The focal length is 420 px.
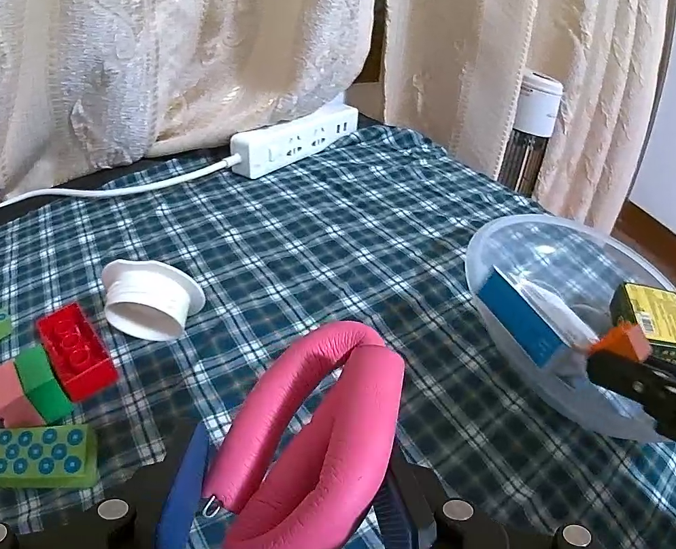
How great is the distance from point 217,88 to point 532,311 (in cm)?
40.9

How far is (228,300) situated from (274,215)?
116 mm

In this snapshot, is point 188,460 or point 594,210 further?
point 594,210

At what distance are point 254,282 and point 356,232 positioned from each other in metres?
0.10

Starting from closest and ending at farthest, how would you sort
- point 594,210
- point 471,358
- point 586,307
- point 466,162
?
1. point 471,358
2. point 586,307
3. point 466,162
4. point 594,210

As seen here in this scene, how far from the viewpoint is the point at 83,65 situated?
0.29 metres

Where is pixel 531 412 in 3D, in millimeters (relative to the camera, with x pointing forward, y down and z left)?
(220, 78, -117)

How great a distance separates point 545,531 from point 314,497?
0.536 ft

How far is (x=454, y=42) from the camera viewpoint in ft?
1.75

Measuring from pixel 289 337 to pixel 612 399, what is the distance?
196mm

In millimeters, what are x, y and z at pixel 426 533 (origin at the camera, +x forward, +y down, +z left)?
(67, 48, -18)

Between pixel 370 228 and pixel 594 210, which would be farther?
pixel 594 210

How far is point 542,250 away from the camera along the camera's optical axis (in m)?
0.36

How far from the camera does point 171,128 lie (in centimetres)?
42.1

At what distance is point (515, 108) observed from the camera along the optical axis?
1.838ft

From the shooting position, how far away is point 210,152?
1.502 feet

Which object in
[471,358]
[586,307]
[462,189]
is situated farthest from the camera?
[462,189]

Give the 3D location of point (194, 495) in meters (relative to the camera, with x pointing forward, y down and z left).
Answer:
(0.085, 0.052, 0.033)

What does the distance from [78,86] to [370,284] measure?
1.047ft

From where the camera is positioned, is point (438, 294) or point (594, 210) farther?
point (594, 210)

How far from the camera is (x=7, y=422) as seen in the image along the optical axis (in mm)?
159

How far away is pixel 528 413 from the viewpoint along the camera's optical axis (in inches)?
8.67

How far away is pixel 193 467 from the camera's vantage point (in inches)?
3.50
